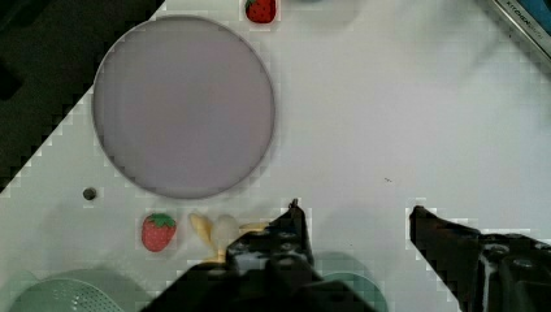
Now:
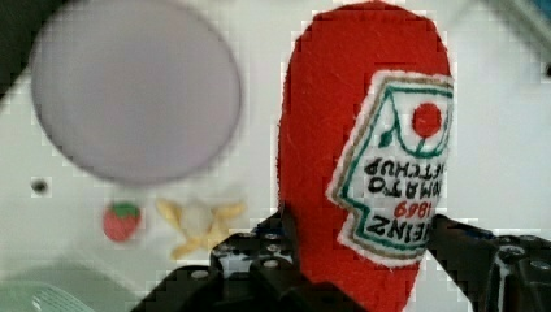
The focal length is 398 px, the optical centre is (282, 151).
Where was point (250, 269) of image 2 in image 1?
on the gripper
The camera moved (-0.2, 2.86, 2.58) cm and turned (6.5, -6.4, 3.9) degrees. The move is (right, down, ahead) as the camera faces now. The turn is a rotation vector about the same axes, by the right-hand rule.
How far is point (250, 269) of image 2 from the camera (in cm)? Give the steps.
Same point in image 1: it moves with the camera, so can't triangulate
Estimated depth: about 10.8 cm
